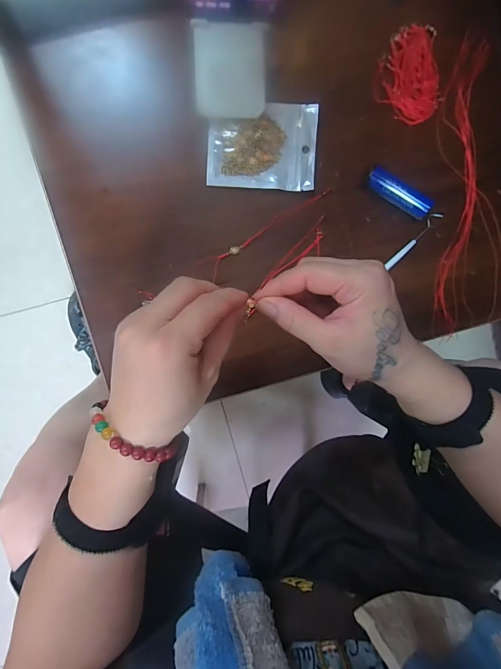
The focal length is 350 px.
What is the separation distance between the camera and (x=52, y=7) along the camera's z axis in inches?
12.37

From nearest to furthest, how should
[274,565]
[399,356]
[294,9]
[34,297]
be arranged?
[399,356] → [294,9] → [274,565] → [34,297]

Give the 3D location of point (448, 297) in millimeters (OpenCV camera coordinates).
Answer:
(214, -40, 381)

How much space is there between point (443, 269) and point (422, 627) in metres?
0.315

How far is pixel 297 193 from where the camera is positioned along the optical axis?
1.165 ft

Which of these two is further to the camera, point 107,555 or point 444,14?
point 444,14

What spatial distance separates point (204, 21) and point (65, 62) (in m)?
0.137

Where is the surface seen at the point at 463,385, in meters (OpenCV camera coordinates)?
(0.159, 0.038, 0.263)

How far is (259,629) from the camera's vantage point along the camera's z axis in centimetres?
24.2

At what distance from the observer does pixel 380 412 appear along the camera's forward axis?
0.998 ft

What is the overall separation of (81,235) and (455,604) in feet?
1.440

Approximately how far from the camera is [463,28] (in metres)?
0.353

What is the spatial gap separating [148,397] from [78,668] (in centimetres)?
20.1

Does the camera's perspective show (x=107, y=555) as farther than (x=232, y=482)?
No

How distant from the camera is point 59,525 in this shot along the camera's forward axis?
0.796 ft

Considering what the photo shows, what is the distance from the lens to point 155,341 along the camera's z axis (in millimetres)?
202

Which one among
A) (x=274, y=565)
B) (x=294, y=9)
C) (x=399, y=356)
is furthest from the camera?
(x=274, y=565)

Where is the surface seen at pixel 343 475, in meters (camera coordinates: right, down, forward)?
(0.123, 0.185, 0.464)

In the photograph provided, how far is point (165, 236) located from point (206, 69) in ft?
0.527

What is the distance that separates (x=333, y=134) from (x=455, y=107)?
0.427 feet

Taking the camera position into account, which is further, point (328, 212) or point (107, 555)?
point (328, 212)

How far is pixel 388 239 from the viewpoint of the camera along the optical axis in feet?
1.219

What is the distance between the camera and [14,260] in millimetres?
746
